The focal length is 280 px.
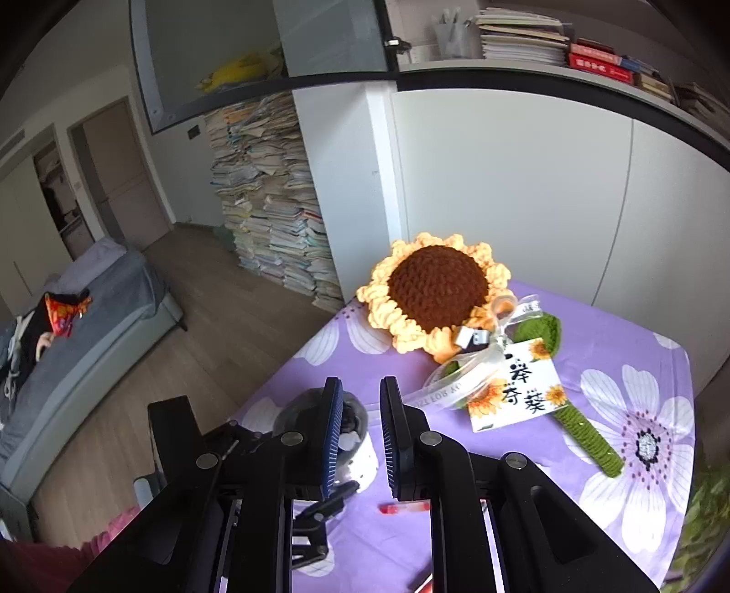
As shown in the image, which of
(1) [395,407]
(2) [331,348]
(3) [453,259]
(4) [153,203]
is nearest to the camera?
(1) [395,407]

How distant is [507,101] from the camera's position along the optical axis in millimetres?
370

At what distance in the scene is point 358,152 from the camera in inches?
22.99

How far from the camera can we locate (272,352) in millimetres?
1102

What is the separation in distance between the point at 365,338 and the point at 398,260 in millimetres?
124

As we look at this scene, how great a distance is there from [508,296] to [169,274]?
239.7cm

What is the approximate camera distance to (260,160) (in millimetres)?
940

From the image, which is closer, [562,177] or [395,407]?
[395,407]

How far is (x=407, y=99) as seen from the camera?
48.2 cm

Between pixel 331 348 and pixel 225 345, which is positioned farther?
pixel 225 345

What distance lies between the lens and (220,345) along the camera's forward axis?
118.1 centimetres

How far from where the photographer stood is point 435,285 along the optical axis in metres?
0.325

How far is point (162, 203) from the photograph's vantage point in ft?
9.034

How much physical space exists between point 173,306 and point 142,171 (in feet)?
9.026

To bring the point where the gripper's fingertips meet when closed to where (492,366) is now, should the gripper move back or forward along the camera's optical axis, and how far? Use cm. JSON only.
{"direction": "forward", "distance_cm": 12.2}

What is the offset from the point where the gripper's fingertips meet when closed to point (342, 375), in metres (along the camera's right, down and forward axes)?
(-0.026, 0.043, 0.215)

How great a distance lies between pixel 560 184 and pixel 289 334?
3.559 ft

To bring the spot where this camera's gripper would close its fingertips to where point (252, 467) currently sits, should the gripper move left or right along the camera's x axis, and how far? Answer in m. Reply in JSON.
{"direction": "left", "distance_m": 0.031}

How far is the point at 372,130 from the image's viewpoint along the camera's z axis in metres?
0.525

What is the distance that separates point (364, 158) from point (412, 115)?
15.5cm

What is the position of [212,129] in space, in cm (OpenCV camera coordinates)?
(-70.3, -85.5, 97.3)

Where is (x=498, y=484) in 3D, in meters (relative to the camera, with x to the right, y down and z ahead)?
(0.039, 0.049, 0.062)

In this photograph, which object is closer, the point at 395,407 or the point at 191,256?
the point at 395,407

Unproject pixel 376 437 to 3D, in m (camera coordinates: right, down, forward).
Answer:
(0.015, 0.132, 0.274)

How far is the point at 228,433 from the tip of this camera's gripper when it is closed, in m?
0.161

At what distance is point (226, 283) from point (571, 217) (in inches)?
66.81

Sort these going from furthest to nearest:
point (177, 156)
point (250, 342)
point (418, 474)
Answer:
1. point (177, 156)
2. point (250, 342)
3. point (418, 474)
